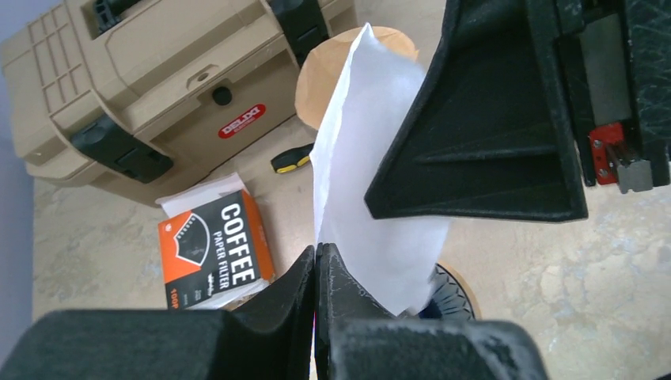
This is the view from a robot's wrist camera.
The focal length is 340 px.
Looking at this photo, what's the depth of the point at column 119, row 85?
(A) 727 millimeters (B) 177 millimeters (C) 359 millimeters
C
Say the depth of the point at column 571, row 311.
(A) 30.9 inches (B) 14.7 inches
B
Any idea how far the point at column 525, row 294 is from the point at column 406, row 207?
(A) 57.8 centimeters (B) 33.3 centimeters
B
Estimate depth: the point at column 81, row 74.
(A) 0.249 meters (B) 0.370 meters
B
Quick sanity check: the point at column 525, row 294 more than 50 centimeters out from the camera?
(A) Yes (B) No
B
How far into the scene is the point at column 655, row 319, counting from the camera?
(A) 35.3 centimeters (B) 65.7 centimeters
A
